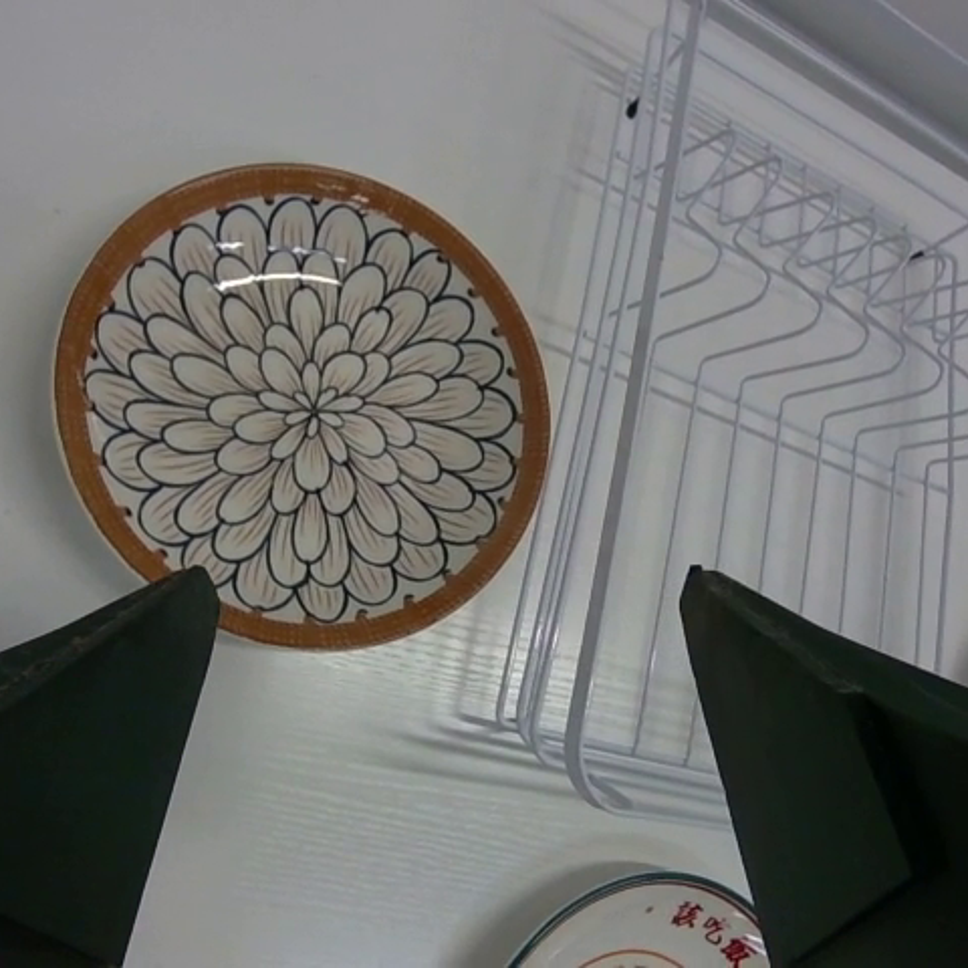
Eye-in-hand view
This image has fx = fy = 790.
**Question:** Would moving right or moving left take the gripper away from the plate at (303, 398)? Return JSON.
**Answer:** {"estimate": "right"}

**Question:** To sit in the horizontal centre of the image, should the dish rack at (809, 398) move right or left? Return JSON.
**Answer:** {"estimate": "left"}

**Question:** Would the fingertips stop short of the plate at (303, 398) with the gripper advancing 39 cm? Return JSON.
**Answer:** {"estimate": false}

